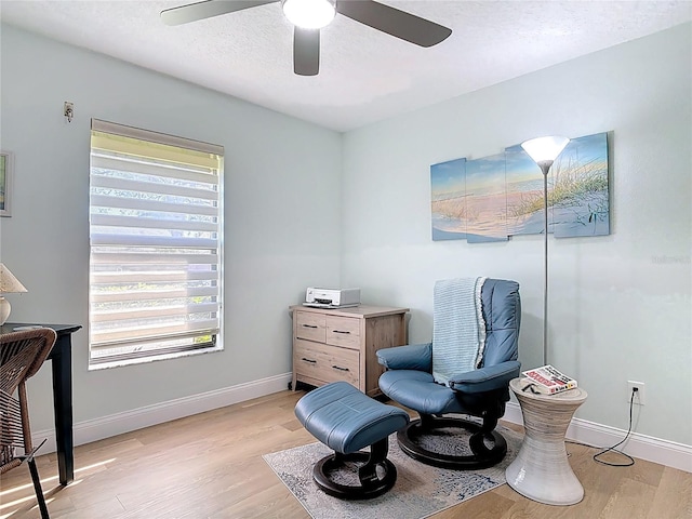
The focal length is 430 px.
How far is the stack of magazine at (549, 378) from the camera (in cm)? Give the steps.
Edges: (521, 373), (577, 386)
True span ~ 28.5 cm
Span in the image = sqrt((577 - 521)**2 + (386 - 373)**2) = 57 px
Depth = focal length * true span / span in the image = 430 * 28.5 / 57 = 215.0 cm
